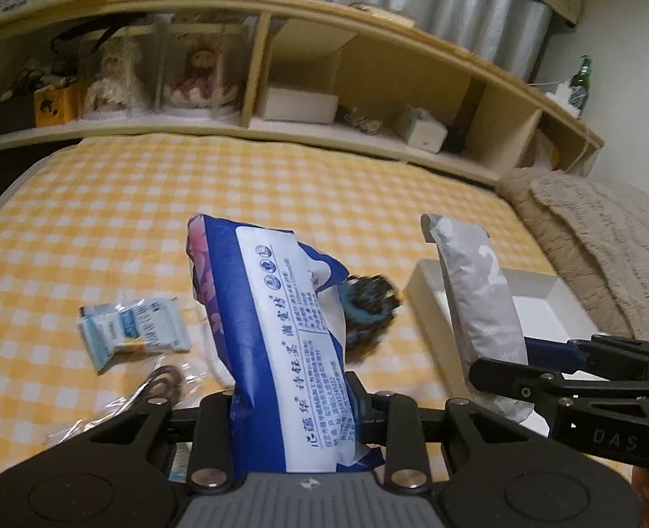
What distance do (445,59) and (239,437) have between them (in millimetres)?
811

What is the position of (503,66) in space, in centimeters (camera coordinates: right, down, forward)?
(61.9, -69.7, 90.4)

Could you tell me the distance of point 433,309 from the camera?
0.367 meters

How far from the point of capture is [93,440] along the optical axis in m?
0.061

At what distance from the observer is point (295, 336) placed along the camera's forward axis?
0.107 meters

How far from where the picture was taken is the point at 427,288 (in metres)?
0.383

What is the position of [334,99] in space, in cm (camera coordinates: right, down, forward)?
(2.6, -38.9, 73.3)

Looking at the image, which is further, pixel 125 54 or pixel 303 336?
pixel 125 54

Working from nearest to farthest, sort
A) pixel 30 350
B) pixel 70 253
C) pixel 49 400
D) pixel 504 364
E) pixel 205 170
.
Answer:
pixel 504 364, pixel 49 400, pixel 30 350, pixel 70 253, pixel 205 170

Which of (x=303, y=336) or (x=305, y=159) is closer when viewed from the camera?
(x=303, y=336)

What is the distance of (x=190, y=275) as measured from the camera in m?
0.351

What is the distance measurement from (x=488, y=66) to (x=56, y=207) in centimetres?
86.3

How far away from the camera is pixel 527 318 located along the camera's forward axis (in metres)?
0.462

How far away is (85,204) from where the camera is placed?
1.248 feet

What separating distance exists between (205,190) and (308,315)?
0.416 metres

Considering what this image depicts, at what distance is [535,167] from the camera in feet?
2.947

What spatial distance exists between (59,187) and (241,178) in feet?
0.984

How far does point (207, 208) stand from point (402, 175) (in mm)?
423

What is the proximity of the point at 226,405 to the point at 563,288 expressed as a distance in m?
0.600

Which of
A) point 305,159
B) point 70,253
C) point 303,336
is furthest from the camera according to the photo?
point 305,159

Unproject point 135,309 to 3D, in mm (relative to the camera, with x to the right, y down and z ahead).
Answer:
(-185, 41, 292)

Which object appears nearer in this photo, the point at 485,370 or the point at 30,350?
the point at 485,370

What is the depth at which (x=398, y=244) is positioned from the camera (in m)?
0.506
